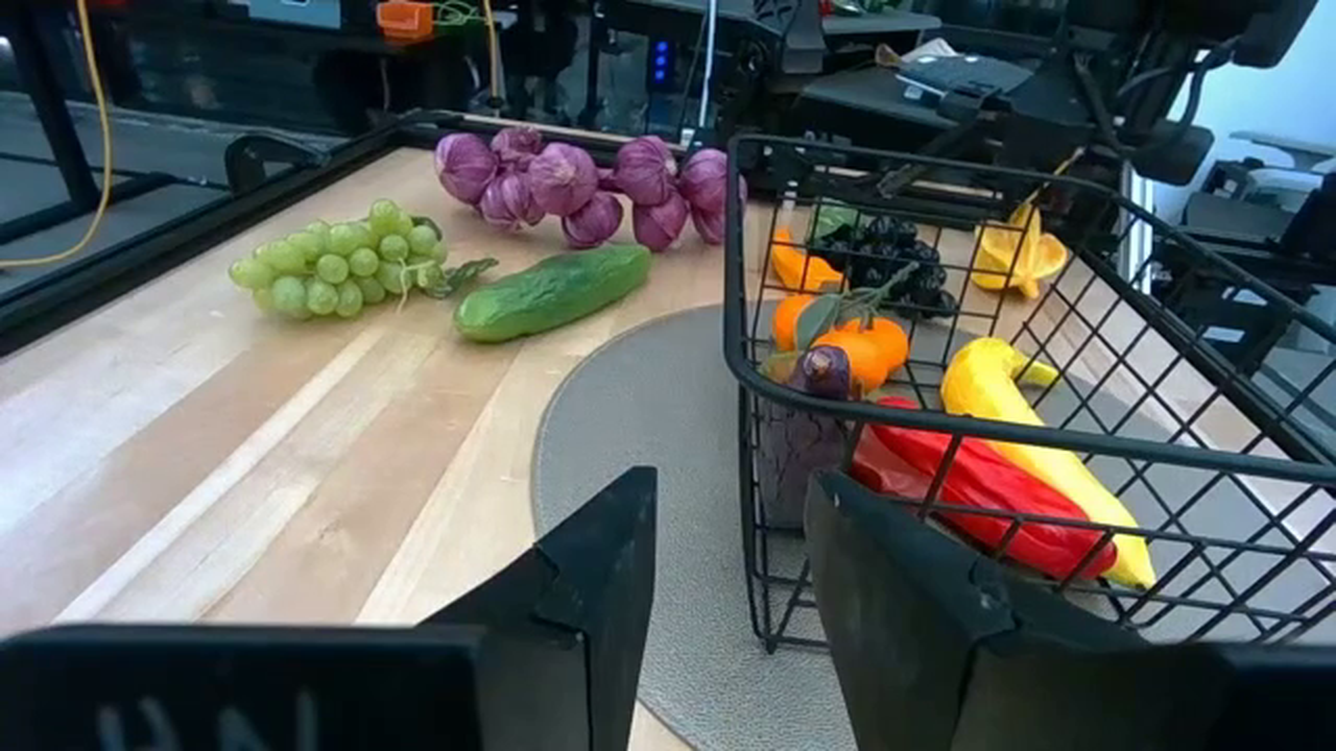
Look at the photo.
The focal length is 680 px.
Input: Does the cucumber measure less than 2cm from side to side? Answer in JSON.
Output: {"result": false}
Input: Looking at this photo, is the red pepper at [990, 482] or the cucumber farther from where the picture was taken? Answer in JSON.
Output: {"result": "cucumber"}
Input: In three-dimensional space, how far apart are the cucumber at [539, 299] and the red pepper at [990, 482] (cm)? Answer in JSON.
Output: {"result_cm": 27.4}
